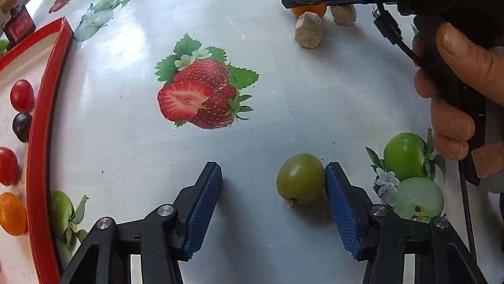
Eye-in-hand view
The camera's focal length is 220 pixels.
The straight-line distance between the green fruit near [301, 179] and the orange near [321, 9] is 6.2 inches.
From the image, the width of the green fruit near [301, 179] is estimated at 1.0 inches.
Between the orange near [321, 9] and the green fruit near [301, 179], the one closer to the camera is the green fruit.
